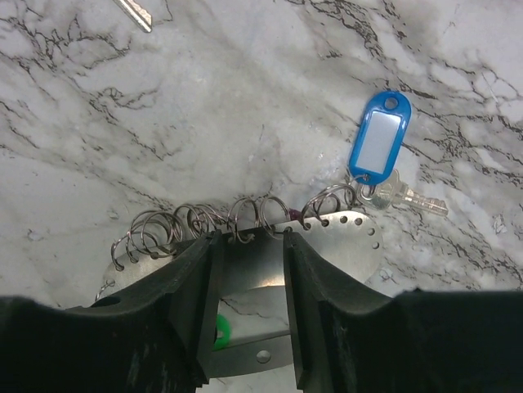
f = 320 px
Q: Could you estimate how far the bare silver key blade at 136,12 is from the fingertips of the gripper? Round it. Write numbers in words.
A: Thirteen centimetres.
